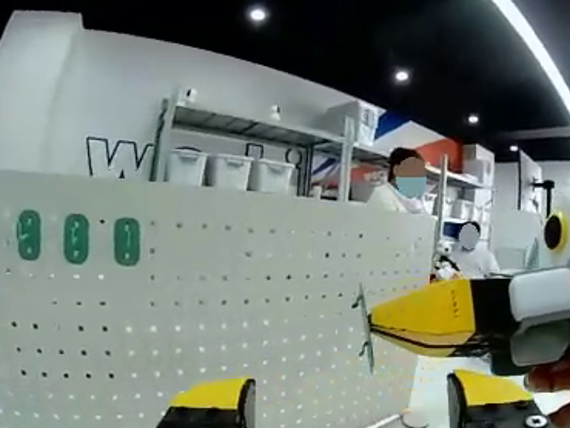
Relative to the camera, is the surface at column 315, row 180 farther off than the pegboard at column 199, row 311? Reply YES or NO.
Answer:
YES.
What distance separates the surface at column 479, row 310 from the camera?
Answer:
About 117 mm.
How far from the camera would you say the surface at column 82, row 217 is?
Answer:
About 260 mm.
does the camera sit more than 800 mm from the surface at column 282, row 240
Reply YES or NO.
Answer:
NO.
Tell me the distance between the camera and the surface at column 308, row 163.
Answer:
About 3208 mm.
How far back from the lens is the surface at column 523, row 236?
Answer:
About 4293 mm.
